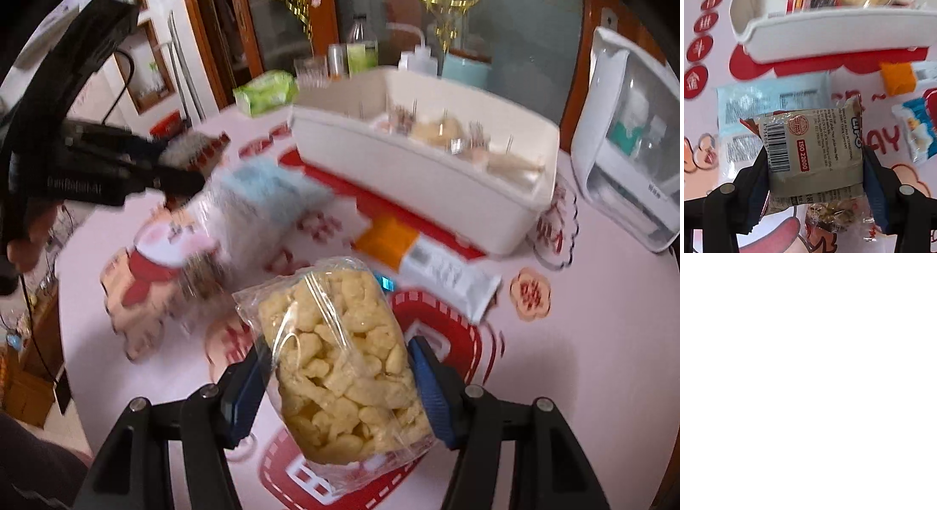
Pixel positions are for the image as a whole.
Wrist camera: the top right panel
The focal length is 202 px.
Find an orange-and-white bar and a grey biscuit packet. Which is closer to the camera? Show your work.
Orange-and-white bar: pixel (914, 74), depth ≈ 24.2 cm
Grey biscuit packet: pixel (815, 150), depth ≈ 10.1 cm
Compare the depths: 10.1 < 24.2
Answer: grey biscuit packet
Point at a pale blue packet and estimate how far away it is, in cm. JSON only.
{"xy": [769, 100], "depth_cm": 22.5}
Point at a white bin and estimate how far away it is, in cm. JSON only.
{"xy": [849, 42], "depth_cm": 25.4}
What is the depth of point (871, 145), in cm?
22.6
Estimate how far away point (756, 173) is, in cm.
8.7
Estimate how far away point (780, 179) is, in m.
0.097
